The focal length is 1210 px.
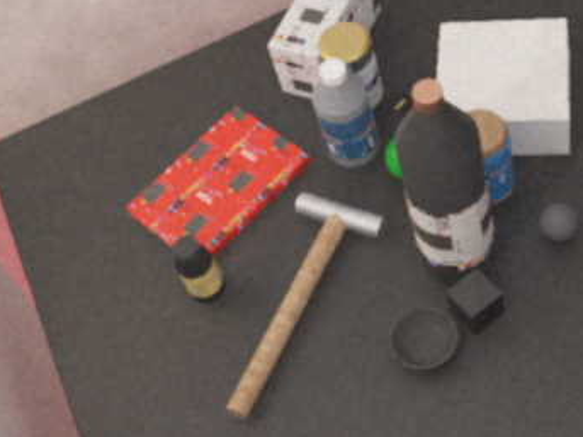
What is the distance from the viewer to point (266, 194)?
149.7 centimetres

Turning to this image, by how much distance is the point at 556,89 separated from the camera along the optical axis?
1.416m

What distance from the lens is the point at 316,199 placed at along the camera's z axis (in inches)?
57.52

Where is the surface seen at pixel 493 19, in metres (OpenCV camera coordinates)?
(0.270, -0.265, 1.587)

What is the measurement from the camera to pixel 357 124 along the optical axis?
1.443 metres

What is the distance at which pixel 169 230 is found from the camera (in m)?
1.499

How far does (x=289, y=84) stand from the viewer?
157.4 centimetres

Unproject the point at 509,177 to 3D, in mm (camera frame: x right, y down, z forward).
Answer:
(255, -47, 1404)

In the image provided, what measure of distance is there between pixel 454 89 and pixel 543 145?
0.416ft

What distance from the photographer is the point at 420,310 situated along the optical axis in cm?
135.7

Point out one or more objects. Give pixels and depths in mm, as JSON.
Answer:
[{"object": "bottle", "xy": [198, 269], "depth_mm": 1388}, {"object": "book", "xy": [220, 182], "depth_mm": 1522}, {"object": "bowl", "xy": [424, 337], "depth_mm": 1357}]

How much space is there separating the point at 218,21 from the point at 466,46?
1.779 ft

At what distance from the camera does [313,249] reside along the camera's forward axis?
1.427 meters
